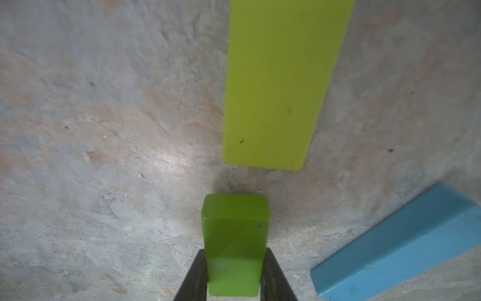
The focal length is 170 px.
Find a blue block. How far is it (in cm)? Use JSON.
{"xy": [416, 240], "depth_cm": 8.0}
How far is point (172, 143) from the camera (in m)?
0.077
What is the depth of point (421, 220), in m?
0.080
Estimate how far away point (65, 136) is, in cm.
7.8
